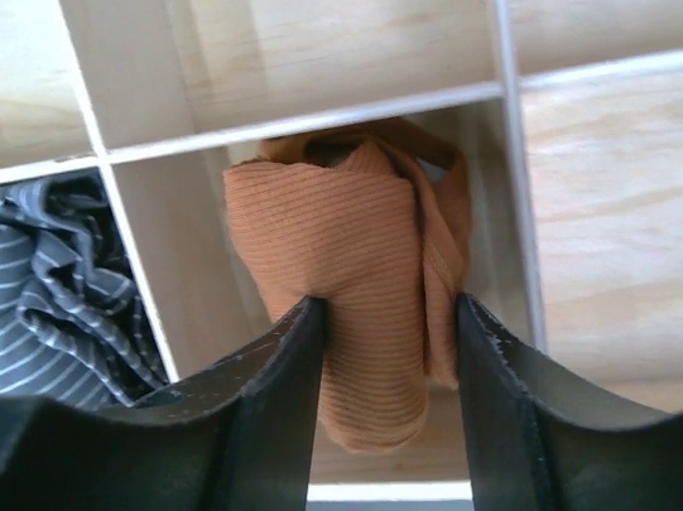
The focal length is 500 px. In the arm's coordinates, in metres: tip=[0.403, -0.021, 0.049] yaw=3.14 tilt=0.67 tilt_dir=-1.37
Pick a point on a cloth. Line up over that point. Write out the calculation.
Cloth: pixel (337, 217)
Spot straight below the gripper: (391, 304)
Offset right in the image ≈ -0.012 m
Offset up in the image ≈ 0.029 m
Image right, in the arm's axes = (cos(yaw), sin(yaw)) = (cos(3.14), sin(3.14)) = (-1.000, 0.002)
Image up, in the arm's axes = (-sin(yaw), cos(yaw)) = (-0.002, -1.000)
Move = offset right × image right + offset up × image up = -0.012 × (-1.000, 0.002) + 0.029 × (-0.002, -1.000) = (0.012, -0.029) m
New position = tip + move = (0.403, -0.021) + (0.012, -0.029) = (0.415, -0.050) m
Length of the move = √(0.012² + (-0.029)²) = 0.031 m
Lined up before the move (within 0.02 m)? 0.031 ≥ 0.02, so no
